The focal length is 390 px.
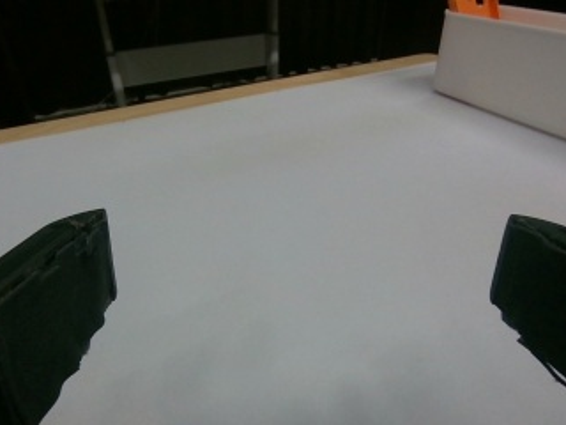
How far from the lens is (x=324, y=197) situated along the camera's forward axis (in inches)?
11.96

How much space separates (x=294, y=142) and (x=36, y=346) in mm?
338

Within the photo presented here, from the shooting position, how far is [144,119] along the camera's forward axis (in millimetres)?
422

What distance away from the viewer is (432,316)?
0.213 m

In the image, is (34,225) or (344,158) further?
(344,158)

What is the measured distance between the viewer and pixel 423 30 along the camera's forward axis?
139.3 centimetres

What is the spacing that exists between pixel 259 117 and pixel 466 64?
25.0 centimetres

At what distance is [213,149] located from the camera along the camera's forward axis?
36.6 cm

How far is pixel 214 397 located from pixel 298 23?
2.517 m

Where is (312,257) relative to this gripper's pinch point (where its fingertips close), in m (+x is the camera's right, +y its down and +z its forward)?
(0.014, 0.021, 0.135)

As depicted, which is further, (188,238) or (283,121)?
(283,121)

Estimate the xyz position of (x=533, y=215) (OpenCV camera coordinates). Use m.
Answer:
(0.186, 0.002, 0.292)

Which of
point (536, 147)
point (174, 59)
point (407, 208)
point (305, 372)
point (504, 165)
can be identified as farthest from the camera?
point (174, 59)

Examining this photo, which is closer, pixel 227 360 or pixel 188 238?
pixel 227 360

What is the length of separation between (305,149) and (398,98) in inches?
7.47

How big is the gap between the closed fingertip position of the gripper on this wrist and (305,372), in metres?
0.098

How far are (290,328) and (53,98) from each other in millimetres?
2159

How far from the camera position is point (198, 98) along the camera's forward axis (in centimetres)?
53.5

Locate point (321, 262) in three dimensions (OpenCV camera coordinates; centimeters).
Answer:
(2.4, 3.2, 24.5)

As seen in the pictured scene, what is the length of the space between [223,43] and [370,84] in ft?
4.584

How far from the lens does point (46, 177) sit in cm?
31.7

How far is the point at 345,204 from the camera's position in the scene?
0.975 feet

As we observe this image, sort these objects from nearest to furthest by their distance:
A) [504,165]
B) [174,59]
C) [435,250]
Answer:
[435,250] → [504,165] → [174,59]

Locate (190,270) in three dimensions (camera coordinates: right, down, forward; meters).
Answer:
(-0.058, 0.036, 0.236)

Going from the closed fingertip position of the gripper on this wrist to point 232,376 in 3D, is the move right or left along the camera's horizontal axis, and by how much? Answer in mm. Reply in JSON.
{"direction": "left", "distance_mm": 29}

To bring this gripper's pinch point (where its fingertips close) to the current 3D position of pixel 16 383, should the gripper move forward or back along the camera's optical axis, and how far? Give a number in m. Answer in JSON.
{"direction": "back", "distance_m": 0.058}

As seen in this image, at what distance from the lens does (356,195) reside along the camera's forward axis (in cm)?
30.8
